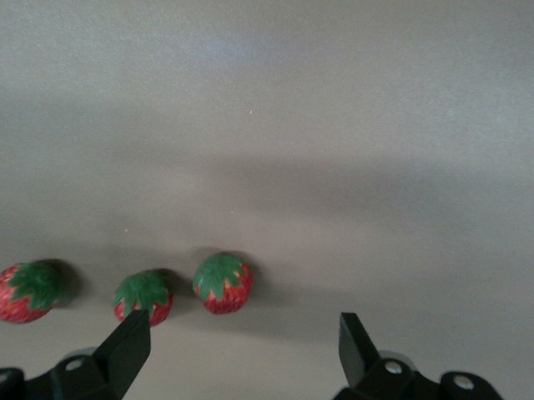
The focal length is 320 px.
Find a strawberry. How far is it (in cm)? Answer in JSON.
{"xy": [223, 279], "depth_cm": 17.0}
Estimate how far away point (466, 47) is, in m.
0.16
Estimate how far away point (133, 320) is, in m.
0.14
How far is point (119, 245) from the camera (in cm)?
18.6
